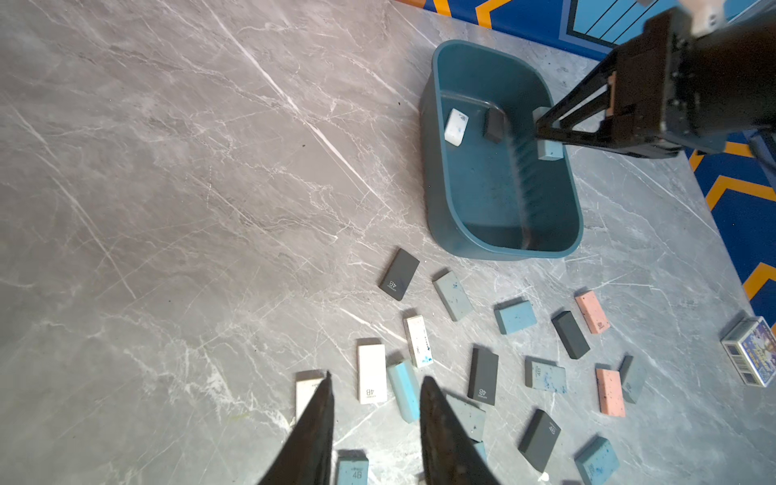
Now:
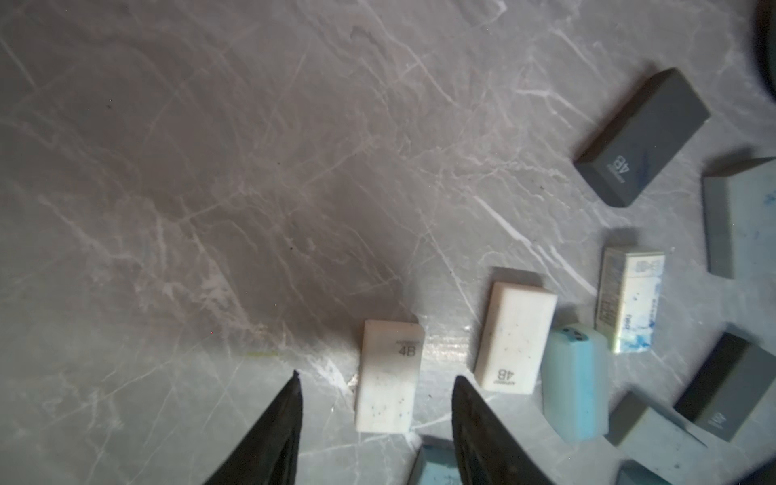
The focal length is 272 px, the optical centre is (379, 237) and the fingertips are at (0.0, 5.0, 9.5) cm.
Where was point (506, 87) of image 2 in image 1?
[343, 263]
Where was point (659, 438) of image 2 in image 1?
[459, 411]
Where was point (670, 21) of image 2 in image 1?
[398, 232]
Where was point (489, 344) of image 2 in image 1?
[359, 378]
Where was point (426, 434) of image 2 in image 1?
[339, 449]
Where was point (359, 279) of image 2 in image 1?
[291, 359]
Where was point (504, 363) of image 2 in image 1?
[367, 386]
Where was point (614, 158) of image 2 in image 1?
[389, 282]
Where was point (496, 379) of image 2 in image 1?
[366, 395]
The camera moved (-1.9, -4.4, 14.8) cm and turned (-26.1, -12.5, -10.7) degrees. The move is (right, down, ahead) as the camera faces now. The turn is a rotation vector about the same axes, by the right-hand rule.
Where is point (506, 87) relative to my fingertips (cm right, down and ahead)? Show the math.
In image 1: (343, 263)
Lens distortion: small
Without the rotation = (343, 263) rotated by (26.1, 12.5, 10.7) degrees = (411, 133)
Parallax in x = 411 − 506 = -95 px
Pixels from centre = 411 − 379 = 32 px
Depth = (focal length × move right − pixels from centre × move ahead) ÷ parallax = (272 × (-1.9) − 32 × 14.8) ÷ (-95) = (-516.8 − 473.6) ÷ (-95) = -990.4 ÷ (-95) = 10.4 cm
Right of the camera ≈ 4.9 cm
Down from the camera ≈ -5.4 cm
Offset = (right, down, depth) − fingertips = (4.9, -5.4, 10.4) − (0.0, 5.0, 9.5) = (4.9, -10.4, 0.9) cm
Between the fingers? no
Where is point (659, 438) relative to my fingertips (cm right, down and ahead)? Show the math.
In image 1: (459, 411)
Lens distortion: small
Without the rotation = (459, 411) rotated by (26.1, 12.5, 10.7) degrees = (488, 290)
Parallax in x = 488 − 659 = -171 px
Pixels from centre = 488 − 379 = 109 px
Depth = (focal length × move right − pixels from centre × move ahead) ÷ parallax = (272 × (-1.9) − 109 × 14.8) ÷ (-171) = (-516.8 − 1613.2) ÷ (-171) = -2130 ÷ (-171) = 12.5 cm
Right of the camera ≈ 12.9 cm
Down from the camera ≈ 8.7 cm
Offset = (right, down, depth) − fingertips = (12.9, 8.7, 12.5) − (0.0, 5.0, 9.5) = (12.9, 3.7, 3.0) cm
Between the fingers? no
